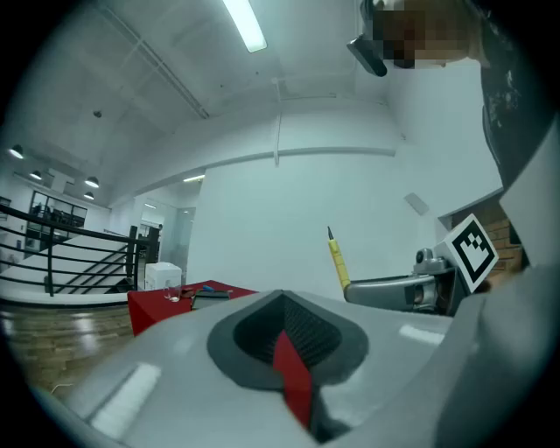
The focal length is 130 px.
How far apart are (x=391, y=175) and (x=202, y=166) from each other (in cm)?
140.2

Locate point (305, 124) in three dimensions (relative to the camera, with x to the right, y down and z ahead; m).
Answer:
(0.175, -0.734, 0.843)

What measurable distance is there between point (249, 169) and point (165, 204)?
1.789 meters

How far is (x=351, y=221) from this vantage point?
2.313 feet

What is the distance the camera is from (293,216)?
2.436ft

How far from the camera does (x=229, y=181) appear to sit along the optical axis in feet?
2.756

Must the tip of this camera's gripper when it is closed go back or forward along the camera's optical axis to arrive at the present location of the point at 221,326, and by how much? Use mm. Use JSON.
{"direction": "back", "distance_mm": 58}

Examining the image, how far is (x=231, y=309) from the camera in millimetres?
71

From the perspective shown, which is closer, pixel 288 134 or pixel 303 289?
pixel 303 289

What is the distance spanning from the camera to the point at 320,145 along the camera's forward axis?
79.4cm

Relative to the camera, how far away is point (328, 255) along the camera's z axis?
2.250 feet

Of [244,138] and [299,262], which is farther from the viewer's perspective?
[244,138]

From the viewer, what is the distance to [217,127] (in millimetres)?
994

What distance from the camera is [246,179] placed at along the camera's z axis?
2.690ft

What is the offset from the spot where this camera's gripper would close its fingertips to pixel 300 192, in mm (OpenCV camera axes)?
(99, -231, 650)

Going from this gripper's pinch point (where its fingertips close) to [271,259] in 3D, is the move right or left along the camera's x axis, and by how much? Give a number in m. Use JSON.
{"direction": "left", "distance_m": 0.067}

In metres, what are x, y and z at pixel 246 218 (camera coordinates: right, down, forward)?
(-0.216, -0.028, 0.775)

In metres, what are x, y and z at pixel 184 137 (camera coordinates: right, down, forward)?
(-1.089, -0.948, 1.114)

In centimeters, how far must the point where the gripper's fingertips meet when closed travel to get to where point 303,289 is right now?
65.1

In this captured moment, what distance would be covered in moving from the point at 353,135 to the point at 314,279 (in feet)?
3.319

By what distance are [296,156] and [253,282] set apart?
0.825 metres

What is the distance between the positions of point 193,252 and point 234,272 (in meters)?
0.349

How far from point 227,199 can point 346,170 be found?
0.788 metres

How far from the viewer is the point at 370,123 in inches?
30.87
